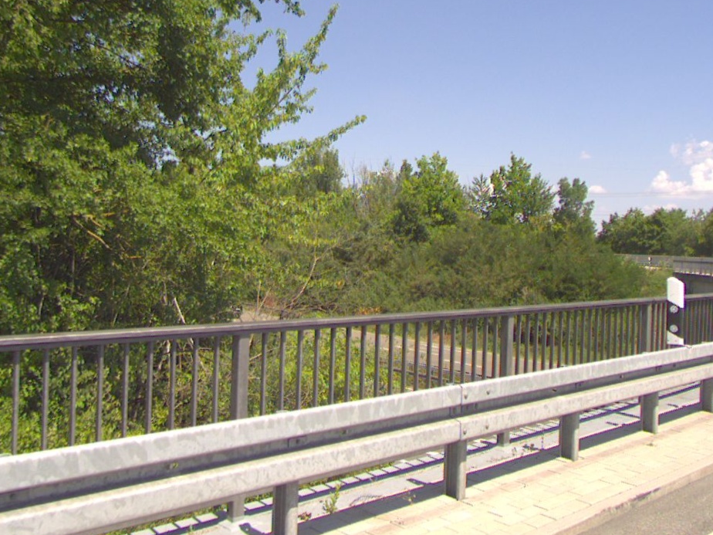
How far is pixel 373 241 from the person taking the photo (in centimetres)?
7803

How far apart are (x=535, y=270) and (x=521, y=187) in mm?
13917

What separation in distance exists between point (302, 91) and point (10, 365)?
25.3 ft

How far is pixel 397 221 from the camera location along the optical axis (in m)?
78.7

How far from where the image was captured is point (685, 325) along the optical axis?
8.23m

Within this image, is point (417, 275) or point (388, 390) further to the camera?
point (417, 275)

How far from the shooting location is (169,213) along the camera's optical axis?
8.03 metres

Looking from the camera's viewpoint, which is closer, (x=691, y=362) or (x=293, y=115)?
(x=691, y=362)

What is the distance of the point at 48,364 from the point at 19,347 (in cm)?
40

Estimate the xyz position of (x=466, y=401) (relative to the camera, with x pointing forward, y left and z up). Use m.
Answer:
(39.02, -5.36, -6.39)

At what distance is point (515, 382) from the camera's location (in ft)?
128

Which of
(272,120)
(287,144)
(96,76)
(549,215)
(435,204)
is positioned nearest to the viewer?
(96,76)

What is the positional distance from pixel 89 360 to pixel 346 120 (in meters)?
6.87

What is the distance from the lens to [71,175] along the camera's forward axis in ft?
26.3

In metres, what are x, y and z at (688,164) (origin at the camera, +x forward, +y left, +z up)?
(6.79, -2.80, 0.84)

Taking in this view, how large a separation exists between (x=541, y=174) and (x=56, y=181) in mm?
76130

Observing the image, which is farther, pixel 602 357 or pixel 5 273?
pixel 5 273

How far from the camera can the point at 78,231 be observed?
9695 millimetres

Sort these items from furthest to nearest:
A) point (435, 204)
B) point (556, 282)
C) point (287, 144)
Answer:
point (435, 204), point (556, 282), point (287, 144)

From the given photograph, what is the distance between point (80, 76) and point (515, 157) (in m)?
73.3

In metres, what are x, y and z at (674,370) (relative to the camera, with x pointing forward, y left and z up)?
(6.52, -2.56, -0.80)

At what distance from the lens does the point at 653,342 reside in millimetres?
7553

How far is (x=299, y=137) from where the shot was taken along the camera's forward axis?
532 inches
